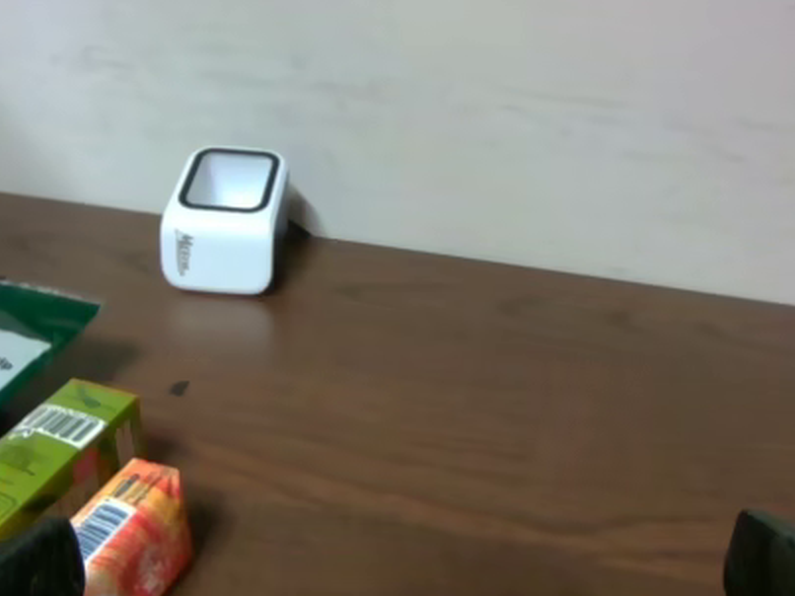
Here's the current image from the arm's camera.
Q1. A crop window starts centred on the image; to move it farther from the white scanner, should it slide left or right?
A1. right

Q2. If you counted objects on each side of the photo's vertical midline, which side's count, right or left, would leave out the white scanner?
A2. right

